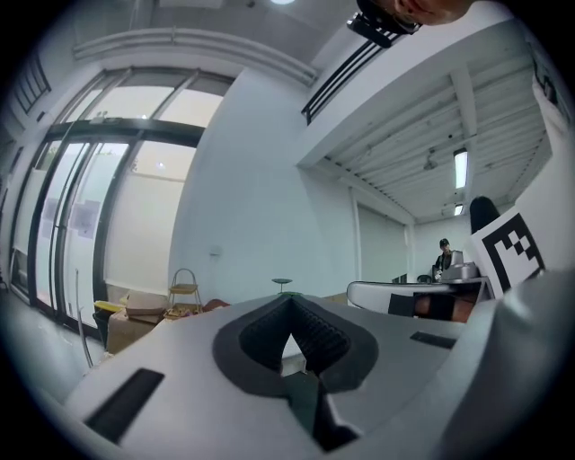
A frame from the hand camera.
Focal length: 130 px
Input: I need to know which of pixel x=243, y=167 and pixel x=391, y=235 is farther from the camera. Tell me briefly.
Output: Between pixel x=243, y=167 and pixel x=391, y=235, the object deeper in the scene is pixel x=391, y=235.
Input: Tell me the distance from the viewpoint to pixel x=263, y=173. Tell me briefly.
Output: Along the camera's viewing axis, pixel x=263, y=173 is 144 centimetres out.
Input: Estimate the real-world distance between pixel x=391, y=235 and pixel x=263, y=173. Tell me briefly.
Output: Between pixel x=391, y=235 and pixel x=263, y=173, the distance is 385 centimetres.
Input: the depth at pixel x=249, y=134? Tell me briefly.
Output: Pixel x=249, y=134 is at a depth of 143 centimetres.
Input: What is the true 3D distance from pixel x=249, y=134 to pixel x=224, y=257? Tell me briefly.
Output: Pixel x=249, y=134 and pixel x=224, y=257 sit about 145 centimetres from each other.
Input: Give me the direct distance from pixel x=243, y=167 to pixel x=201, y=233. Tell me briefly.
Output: The real-world distance between pixel x=243, y=167 and pixel x=201, y=233 is approximately 80 centimetres.
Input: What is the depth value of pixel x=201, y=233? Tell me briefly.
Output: Pixel x=201, y=233 appears at a camera distance of 104 centimetres.
